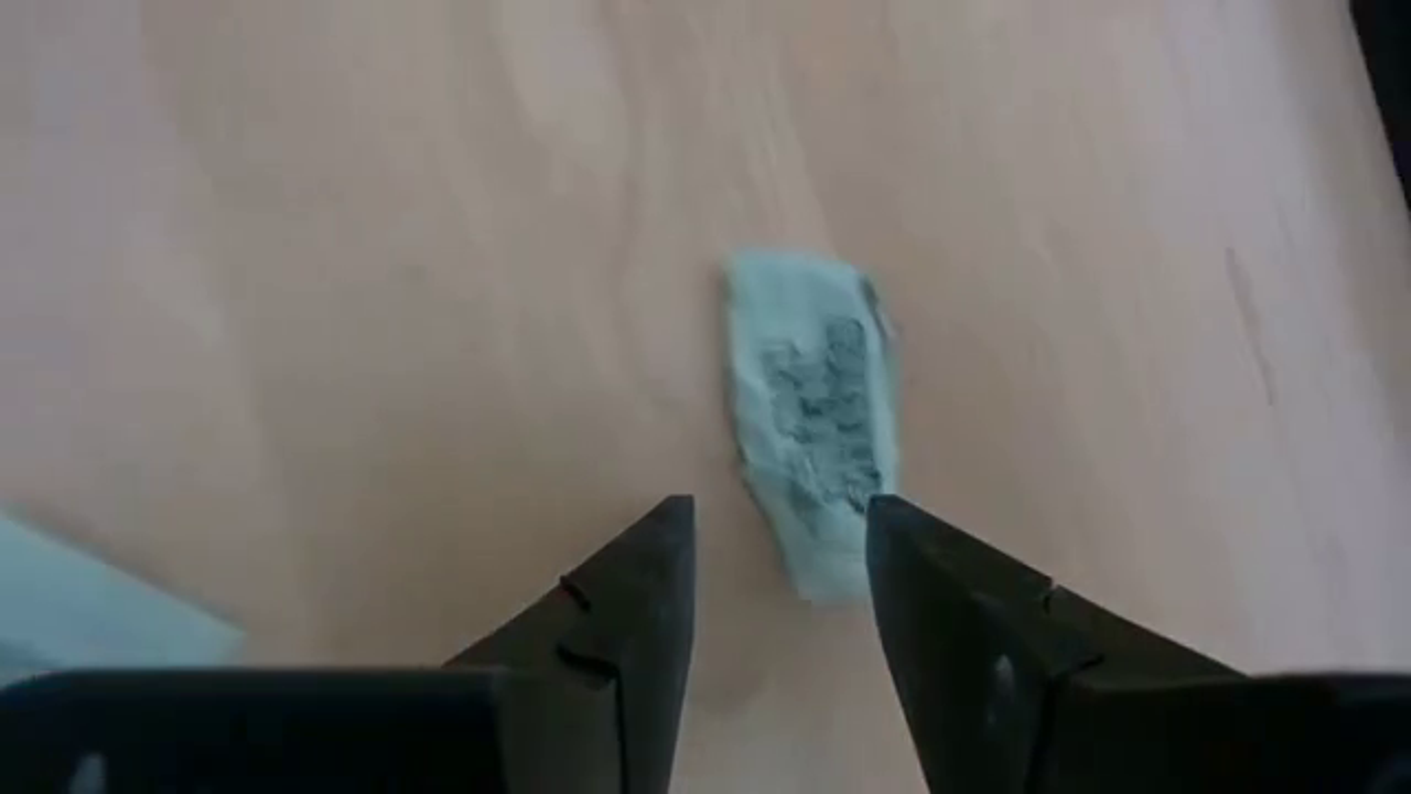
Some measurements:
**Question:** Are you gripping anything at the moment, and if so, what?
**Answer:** No, my jaws are open and I'm not holding anything.

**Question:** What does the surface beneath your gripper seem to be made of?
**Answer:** Light-coloured wood

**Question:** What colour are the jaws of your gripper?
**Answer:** Black

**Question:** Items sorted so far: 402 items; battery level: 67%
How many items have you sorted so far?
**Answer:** I have sorted 402 items so far.

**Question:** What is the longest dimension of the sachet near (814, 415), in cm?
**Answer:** 5.9

